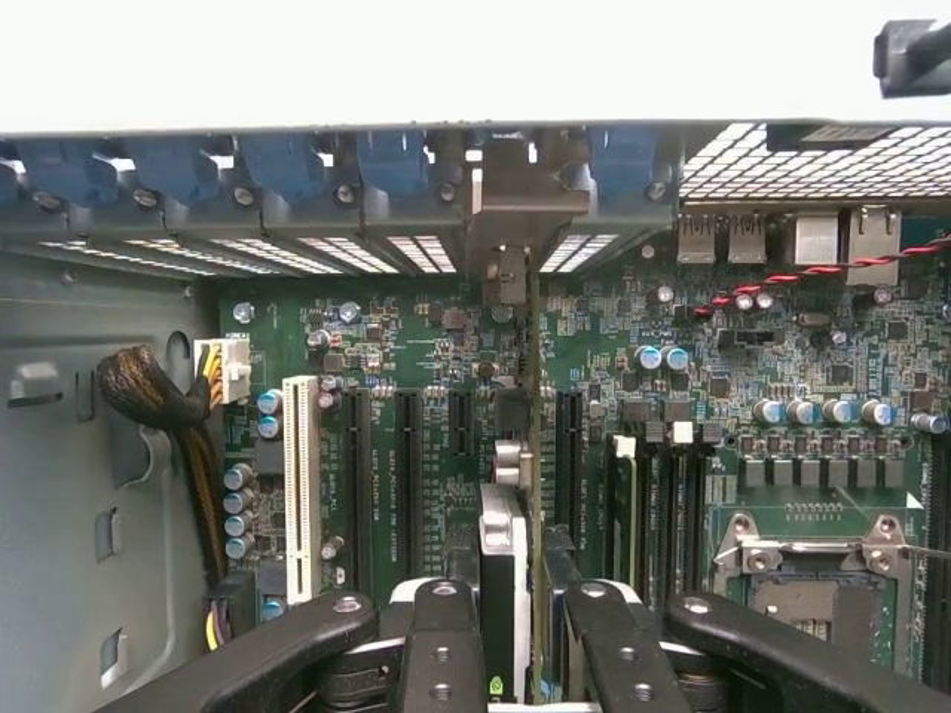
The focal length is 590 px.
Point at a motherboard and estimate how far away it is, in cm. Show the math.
Pixel: (737, 444)
Edges: (229, 405), (931, 466)
Size in pixels = √((931 - 229)² + (466 - 405)²) = 705 px
Physical size ≈ 27.3 cm
Depth = focal length × physical size / size in pixels = 590 × 27.3 / 705 = 22.8 cm
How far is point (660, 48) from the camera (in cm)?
7.3
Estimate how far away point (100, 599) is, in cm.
17.1
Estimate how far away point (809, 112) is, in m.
0.07
